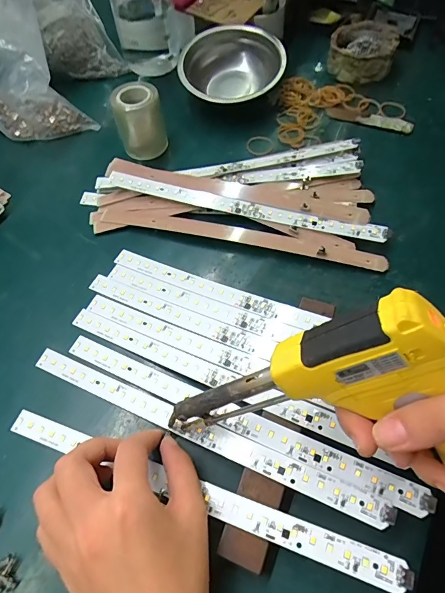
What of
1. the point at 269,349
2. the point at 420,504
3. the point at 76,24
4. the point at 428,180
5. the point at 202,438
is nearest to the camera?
the point at 420,504

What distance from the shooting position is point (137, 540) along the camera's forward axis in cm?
20.0

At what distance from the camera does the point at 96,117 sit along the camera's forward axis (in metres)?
0.501

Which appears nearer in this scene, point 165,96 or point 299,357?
point 299,357

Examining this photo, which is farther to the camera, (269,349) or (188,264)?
(188,264)

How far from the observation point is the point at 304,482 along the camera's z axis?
24.7cm

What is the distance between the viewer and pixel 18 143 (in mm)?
476

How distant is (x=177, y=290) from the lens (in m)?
0.350

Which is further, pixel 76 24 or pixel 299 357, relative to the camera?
pixel 76 24

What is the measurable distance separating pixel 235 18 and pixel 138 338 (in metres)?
0.465

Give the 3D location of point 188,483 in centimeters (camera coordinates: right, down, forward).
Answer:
(-2.2, 12.0, 24.6)

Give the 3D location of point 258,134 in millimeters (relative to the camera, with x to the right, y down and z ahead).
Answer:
(45, -200, 475)

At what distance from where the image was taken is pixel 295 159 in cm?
42.0

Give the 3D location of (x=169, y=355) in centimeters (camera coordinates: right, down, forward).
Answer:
(-4.4, 4.8, 31.7)

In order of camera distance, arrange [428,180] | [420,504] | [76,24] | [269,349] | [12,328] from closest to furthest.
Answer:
[420,504] → [269,349] → [12,328] → [428,180] → [76,24]

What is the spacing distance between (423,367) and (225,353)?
162 mm

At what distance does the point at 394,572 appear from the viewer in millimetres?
212

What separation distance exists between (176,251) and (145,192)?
0.254 feet

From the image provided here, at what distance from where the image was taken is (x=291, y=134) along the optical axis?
0.461 meters

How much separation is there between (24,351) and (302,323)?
0.783 ft

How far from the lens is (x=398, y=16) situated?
0.569m

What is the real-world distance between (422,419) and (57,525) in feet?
0.662

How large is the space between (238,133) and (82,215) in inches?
8.69
